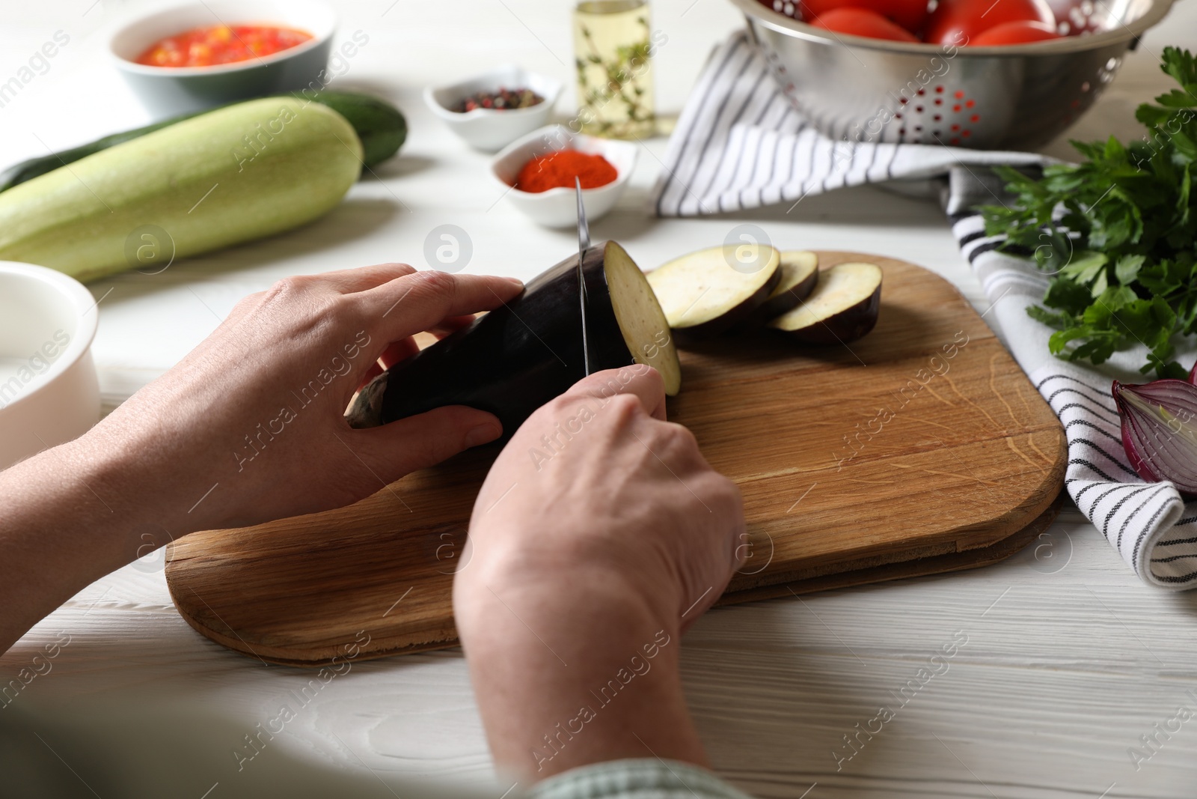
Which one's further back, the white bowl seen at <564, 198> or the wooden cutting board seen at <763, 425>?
The white bowl.
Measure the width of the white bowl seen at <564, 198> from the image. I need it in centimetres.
Approx. 9.2 cm.
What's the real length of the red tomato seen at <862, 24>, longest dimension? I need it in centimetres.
Approx. 7.0 cm.
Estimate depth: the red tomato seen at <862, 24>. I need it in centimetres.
Approx. 86.2 cm.
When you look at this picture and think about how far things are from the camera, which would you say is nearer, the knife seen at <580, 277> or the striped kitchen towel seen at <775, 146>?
The knife.
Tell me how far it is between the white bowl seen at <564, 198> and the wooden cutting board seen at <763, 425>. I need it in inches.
Approx. 9.8 in.
